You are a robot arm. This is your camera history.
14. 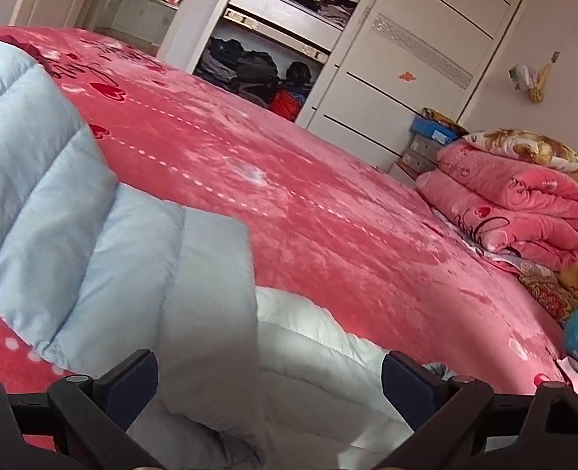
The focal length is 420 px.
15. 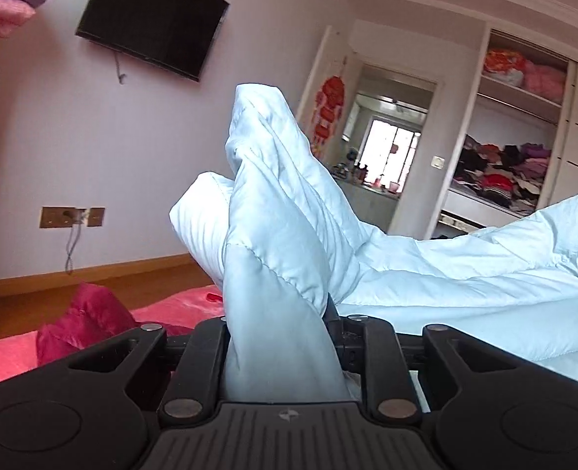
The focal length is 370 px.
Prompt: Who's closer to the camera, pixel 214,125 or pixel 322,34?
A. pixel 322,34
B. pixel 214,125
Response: B

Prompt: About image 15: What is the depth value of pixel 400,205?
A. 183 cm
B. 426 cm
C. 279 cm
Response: C

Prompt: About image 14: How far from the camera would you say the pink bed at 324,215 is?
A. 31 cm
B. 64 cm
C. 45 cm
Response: B

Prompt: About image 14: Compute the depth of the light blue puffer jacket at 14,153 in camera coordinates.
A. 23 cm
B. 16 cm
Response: B

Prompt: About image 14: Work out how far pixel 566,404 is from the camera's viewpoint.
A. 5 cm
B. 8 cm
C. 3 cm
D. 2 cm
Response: B

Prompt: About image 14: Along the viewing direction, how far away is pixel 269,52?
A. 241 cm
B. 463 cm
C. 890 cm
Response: A

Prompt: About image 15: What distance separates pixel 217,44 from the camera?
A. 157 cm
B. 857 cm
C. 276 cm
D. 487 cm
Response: A

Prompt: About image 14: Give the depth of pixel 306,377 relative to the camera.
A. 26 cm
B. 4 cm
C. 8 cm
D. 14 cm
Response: A

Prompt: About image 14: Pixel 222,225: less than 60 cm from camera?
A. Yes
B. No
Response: A

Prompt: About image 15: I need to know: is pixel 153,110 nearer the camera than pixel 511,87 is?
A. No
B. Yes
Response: B

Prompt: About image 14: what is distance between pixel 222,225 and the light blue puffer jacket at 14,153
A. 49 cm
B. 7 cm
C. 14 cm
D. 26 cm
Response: C

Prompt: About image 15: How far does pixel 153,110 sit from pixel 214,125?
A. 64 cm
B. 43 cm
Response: B

